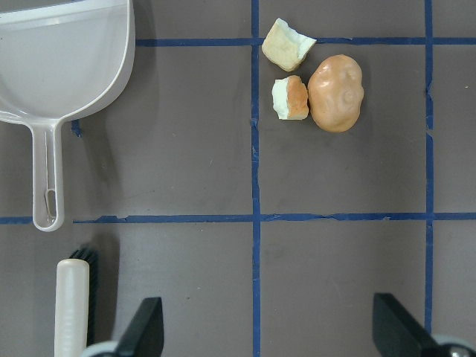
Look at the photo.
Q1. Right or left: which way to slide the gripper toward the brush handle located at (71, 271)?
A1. Left

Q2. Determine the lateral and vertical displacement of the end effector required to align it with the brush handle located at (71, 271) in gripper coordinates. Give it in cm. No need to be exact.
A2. Left: 22 centimetres, down: 8 centimetres

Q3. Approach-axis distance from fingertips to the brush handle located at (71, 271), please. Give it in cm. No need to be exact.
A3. Around 25 centimetres

